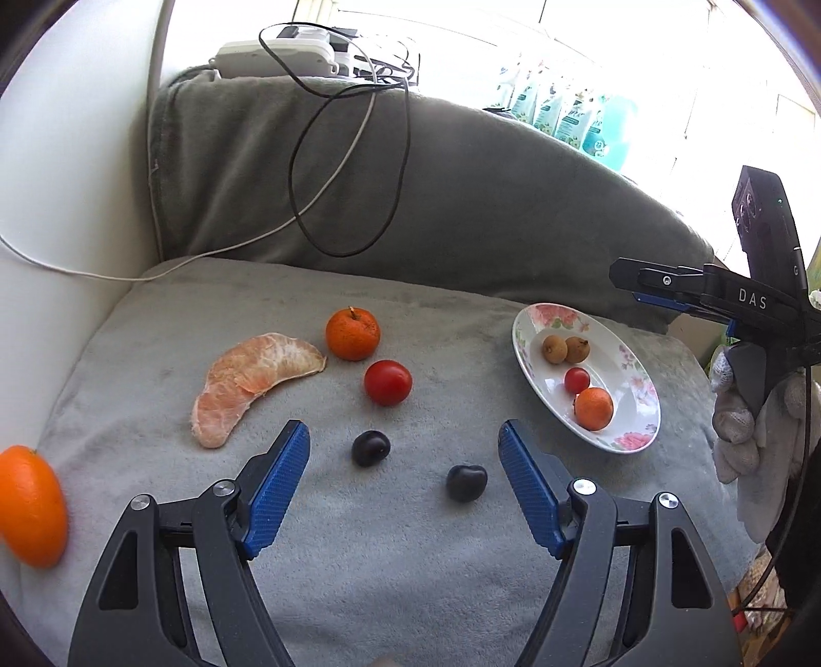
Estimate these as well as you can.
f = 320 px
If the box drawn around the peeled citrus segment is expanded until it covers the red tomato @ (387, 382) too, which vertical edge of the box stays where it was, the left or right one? Left
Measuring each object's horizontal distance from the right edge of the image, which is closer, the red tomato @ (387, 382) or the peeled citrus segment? The red tomato
